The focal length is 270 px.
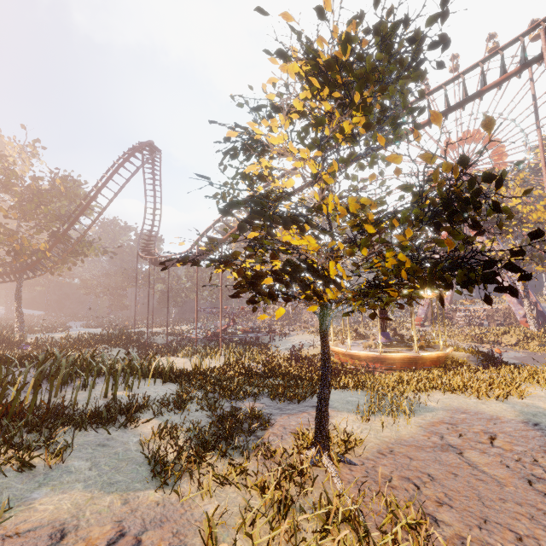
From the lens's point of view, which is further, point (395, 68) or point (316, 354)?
point (316, 354)

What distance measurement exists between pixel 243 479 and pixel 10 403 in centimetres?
535

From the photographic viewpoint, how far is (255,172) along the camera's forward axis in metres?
6.27

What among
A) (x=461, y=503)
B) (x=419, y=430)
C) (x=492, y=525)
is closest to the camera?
(x=492, y=525)

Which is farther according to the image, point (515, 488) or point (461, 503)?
point (515, 488)

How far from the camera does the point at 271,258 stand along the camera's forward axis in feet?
14.5

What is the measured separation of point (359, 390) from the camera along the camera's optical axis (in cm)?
910

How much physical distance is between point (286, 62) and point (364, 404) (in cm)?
790

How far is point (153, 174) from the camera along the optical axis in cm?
3753

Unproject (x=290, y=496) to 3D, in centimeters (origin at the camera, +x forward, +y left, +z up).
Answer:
(377, -24, -309)

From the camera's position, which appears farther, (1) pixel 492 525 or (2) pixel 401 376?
(2) pixel 401 376

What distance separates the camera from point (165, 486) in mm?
3955

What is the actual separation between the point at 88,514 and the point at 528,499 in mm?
6080

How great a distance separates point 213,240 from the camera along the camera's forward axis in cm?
456

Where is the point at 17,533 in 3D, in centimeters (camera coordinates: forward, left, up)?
(275, 257, -262)

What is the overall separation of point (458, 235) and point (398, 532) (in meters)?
3.77

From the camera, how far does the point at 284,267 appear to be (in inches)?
113

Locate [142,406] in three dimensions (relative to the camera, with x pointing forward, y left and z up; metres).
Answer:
(6.97, 3.34, -3.41)

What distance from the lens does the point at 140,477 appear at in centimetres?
410

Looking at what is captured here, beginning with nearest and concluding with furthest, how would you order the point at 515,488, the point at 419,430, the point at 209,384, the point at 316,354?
the point at 515,488 → the point at 419,430 → the point at 209,384 → the point at 316,354

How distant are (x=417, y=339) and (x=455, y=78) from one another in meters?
16.9

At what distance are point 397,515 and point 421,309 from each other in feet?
166

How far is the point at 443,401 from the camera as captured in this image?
26.9 ft
